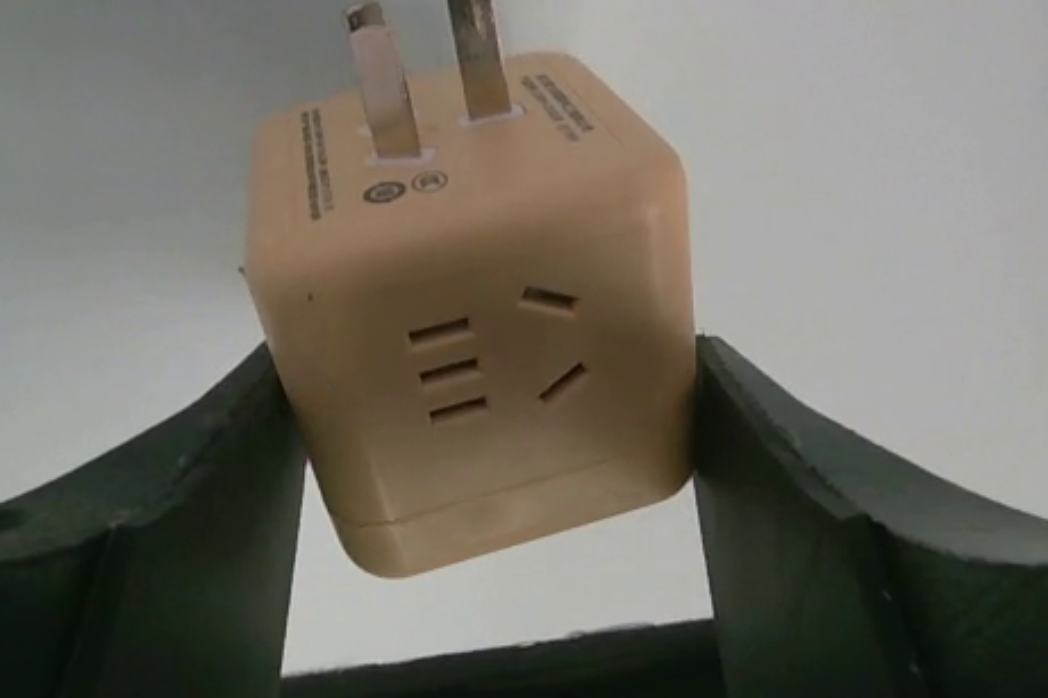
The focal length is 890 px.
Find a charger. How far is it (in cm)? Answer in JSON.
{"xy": [467, 269], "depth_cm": 10.9}
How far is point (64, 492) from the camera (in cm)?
8.4
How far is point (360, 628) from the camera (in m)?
0.233
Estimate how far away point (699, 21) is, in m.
0.201
